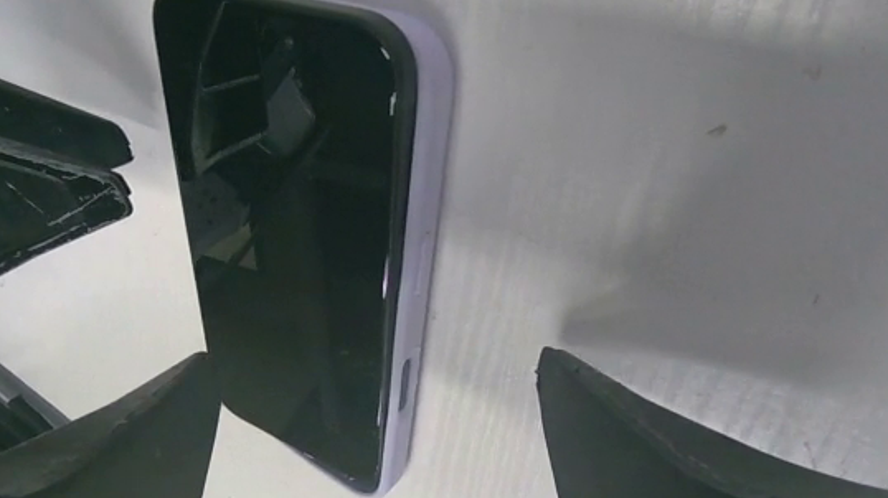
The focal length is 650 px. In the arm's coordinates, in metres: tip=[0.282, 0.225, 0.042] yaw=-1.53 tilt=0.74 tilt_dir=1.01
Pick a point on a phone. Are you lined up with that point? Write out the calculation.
Phone: pixel (311, 106)
Where the gripper would land if lowered straight down: (453, 309)
Offset right in the image ≈ -0.027 m
Offset up in the image ≈ 0.054 m
Image right, in the arm's axes = (cos(yaw), sin(yaw)) = (cos(-1.53), sin(-1.53)) = (0.041, -0.999)
Image up, in the arm's axes = (-sin(yaw), cos(yaw)) = (0.999, 0.041)
Move = offset right · image right + offset up · image up = -0.027 · (0.041, -0.999) + 0.054 · (0.999, 0.041) = (0.053, 0.029) m
Goal = tip + move = (0.282, 0.225) + (0.053, 0.029) = (0.335, 0.254) m
Distance to move = √(0.053² + 0.029²) = 0.060 m
Lined up (within 0.02 m)? 0.060 ≥ 0.02, so no
